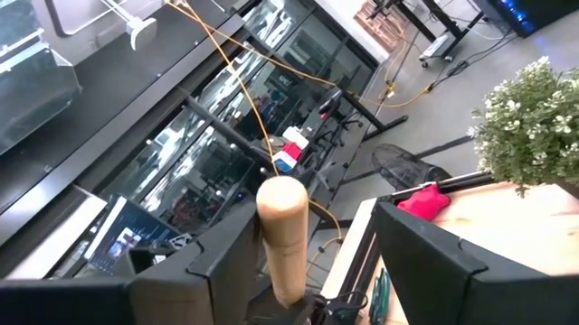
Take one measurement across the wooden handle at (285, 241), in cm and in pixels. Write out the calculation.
True size ≈ 1.5 cm
Opposite edges: (263, 241), (306, 241)
Size in pixels = 306 − 263 = 43 px
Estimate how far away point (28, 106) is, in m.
2.532
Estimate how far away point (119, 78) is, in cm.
320.3
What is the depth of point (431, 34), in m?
3.455
